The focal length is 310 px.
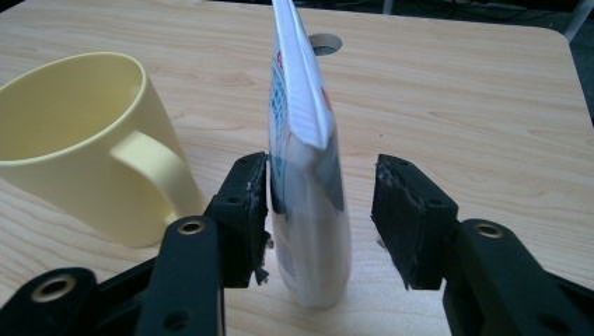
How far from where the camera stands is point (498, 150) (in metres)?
0.233

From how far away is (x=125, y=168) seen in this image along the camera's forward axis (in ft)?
0.482

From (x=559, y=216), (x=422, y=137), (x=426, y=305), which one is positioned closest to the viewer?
(x=426, y=305)

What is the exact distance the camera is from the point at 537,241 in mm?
187

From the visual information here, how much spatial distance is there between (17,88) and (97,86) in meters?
0.038

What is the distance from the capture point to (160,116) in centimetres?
16.6

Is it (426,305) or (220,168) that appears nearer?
(426,305)

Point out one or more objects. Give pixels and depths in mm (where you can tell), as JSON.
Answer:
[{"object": "yellow mug", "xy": [84, 140]}, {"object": "upright white tube", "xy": [304, 174], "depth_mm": 75}]

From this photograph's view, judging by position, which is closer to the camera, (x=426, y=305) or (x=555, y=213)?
(x=426, y=305)

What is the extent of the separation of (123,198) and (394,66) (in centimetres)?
27.2

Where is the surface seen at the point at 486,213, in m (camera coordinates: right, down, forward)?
(0.127, 0.030, 0.201)

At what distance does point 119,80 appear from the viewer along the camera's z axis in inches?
7.37

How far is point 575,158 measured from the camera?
22.3 centimetres

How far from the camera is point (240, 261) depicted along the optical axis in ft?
0.257

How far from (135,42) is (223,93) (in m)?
0.183

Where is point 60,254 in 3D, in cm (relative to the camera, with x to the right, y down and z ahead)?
(-16.5, 6.0, 21.1)

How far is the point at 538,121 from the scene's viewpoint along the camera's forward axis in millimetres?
249

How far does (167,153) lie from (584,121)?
0.312 metres
